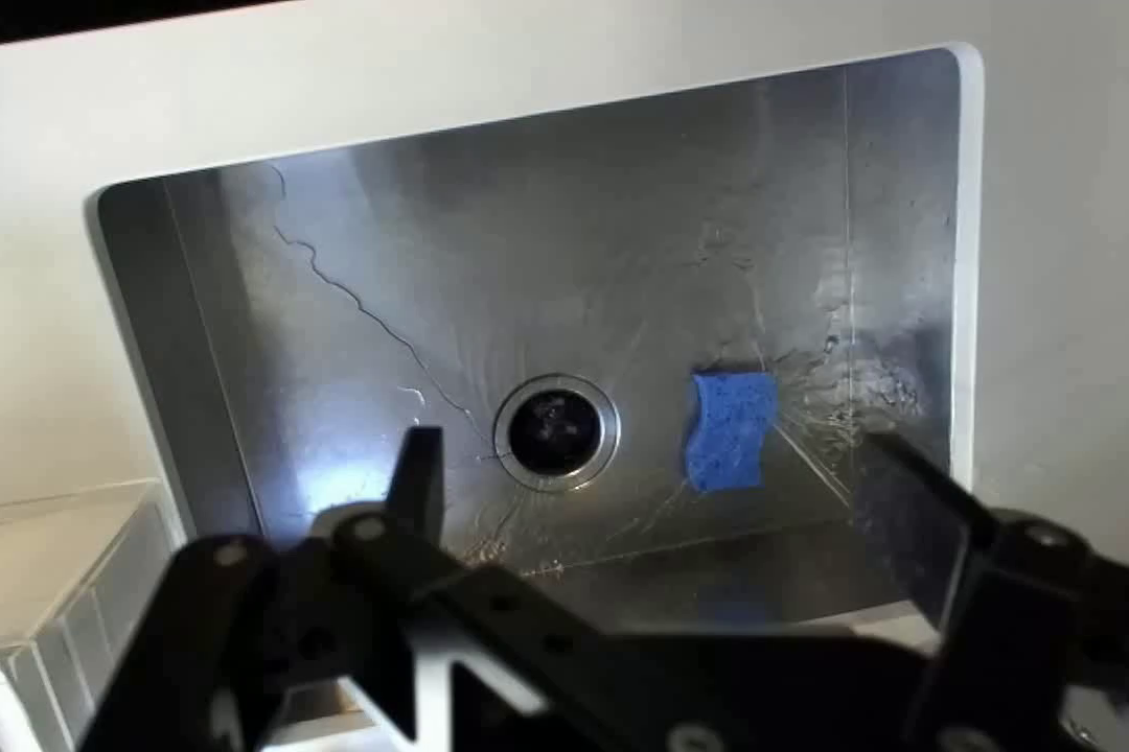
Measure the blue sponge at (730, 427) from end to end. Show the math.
True size ≈ 11.2 cm
Endpoints: (724, 488), (736, 373)
Size in the image = √((736 - 724)² + (488 - 373)²) = 116 px
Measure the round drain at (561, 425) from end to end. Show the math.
True size ≈ 11.5 cm
Endpoints: (512, 476), (598, 389)
Size in the image = √((598 - 512)² + (476 - 389)²) = 122 px
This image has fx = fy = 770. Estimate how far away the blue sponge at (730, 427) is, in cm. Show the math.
Depth = focal length × true size / size in the image = 770 × 11.2 / 116 = 74.3 cm
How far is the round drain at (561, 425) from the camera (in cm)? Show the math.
Depth = focal length × true size / size in the image = 770 × 11.5 / 122 = 72.6 cm
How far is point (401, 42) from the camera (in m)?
0.442
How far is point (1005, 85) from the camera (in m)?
0.493
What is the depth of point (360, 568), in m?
0.108
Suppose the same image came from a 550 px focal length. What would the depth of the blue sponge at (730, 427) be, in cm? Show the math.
Depth = focal length × true size / size in the image = 550 × 11.2 / 116 = 53.1 cm
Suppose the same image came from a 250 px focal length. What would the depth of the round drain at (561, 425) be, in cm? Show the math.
Depth = focal length × true size / size in the image = 250 × 11.5 / 122 = 23.6 cm
